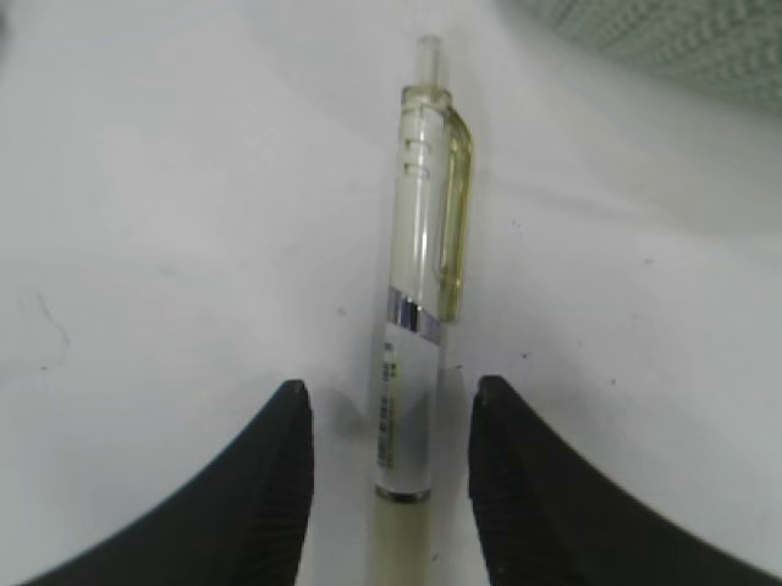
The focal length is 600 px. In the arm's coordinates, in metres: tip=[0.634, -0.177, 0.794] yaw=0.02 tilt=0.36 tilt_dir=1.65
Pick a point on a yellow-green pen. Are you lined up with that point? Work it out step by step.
Yellow-green pen: at (416, 318)
Where the gripper would land: (387, 393)
Error right in the picture ≈ 0.006 m
Error up in the picture ≈ 0.015 m
Picture right, in the arm's axes = (cos(yaw), sin(yaw)) = (cos(0.02), sin(0.02)) = (1.000, 0.020)
Picture up, in the arm's axes = (-sin(yaw), cos(yaw)) = (-0.020, 1.000)
Move = error right × picture right + error up × picture up = 0.006 × (1.000, 0.020) + 0.015 × (-0.020, 1.000) = (0.006, 0.015) m
Target = tip + move = (0.634, -0.177) + (0.006, 0.015) = (0.640, -0.162) m
Length of the move = √(0.006² + 0.015²) = 0.016 m
Lined up (within 0.02 m)? 0.016 < 0.02, so yes
